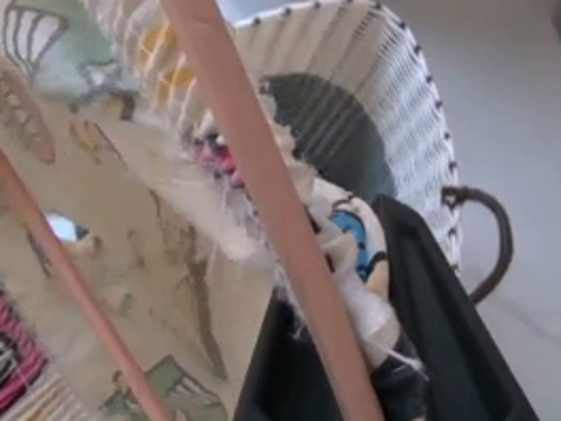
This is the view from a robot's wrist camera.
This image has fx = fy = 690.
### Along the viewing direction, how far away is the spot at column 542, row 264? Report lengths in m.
1.28 m

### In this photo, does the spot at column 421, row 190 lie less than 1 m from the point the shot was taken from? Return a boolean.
true

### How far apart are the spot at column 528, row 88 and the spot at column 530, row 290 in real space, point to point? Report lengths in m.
0.42 m

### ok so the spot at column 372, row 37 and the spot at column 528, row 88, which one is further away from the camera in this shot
the spot at column 528, row 88

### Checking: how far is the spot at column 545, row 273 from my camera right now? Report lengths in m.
1.28 m

